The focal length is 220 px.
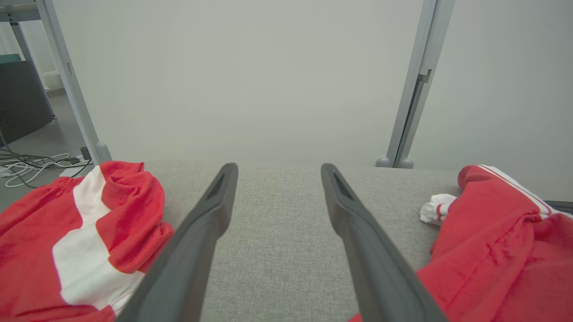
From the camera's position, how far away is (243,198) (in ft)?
0.97

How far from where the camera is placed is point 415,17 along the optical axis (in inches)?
19.78

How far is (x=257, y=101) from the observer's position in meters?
0.64

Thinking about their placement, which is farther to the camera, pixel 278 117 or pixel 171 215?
pixel 278 117

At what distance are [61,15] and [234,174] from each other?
867mm

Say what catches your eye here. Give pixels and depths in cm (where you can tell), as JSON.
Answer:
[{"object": "pale wall", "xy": [251, 81], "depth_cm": 61.1}, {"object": "grey floor", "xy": [49, 134], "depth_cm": 142.0}, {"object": "grey metal post", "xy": [414, 85], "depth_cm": 57.9}, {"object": "dark panel", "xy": [22, 99]}]

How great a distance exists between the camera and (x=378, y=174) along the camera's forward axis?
36.2 cm

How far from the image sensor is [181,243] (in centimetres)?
6.4

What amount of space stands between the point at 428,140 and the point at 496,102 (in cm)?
19.0

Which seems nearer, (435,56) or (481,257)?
(481,257)

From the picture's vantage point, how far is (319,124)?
65.1cm

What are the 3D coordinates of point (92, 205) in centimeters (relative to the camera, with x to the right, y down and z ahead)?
(-22.7, 5.8, 25.0)

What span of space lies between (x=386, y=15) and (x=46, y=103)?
2068 millimetres

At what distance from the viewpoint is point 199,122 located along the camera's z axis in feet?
2.26

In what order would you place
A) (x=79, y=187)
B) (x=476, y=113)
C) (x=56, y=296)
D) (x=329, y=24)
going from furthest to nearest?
(x=476, y=113), (x=329, y=24), (x=79, y=187), (x=56, y=296)

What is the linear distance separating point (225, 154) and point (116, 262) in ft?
1.87

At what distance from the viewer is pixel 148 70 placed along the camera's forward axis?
626 mm

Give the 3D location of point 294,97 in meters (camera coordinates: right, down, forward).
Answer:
(0.025, -0.165, 0.621)
